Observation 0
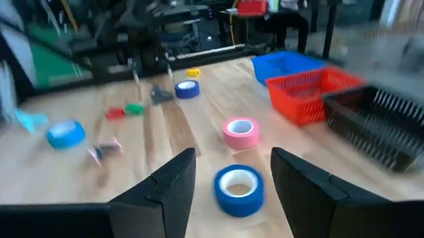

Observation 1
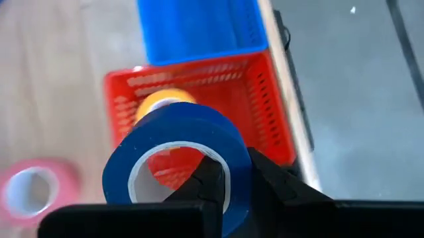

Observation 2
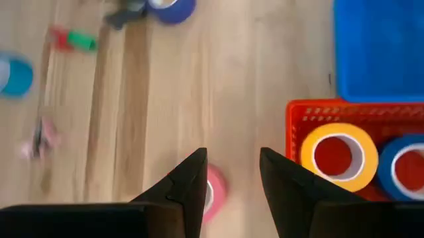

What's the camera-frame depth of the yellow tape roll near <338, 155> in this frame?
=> 8.1 inches
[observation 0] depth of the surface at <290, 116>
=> 15.4 inches
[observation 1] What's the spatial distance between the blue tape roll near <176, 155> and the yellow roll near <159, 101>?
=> 2.4 inches
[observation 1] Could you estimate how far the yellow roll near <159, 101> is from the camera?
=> 8.4 inches
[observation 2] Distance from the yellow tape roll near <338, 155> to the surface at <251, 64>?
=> 5.1 inches
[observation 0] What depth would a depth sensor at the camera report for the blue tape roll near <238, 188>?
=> 11.1 inches
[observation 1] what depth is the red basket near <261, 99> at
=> 8.8 inches
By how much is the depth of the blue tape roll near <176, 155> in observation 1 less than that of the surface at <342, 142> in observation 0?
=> 4.2 inches
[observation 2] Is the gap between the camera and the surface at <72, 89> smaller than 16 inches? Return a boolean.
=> True
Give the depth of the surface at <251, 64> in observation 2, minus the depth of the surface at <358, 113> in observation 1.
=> -38.5 inches
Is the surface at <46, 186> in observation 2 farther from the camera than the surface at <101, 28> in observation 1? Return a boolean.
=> True
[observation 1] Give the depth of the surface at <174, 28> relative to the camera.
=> 10.1 inches
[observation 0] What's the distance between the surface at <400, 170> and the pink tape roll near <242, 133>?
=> 8.5 inches
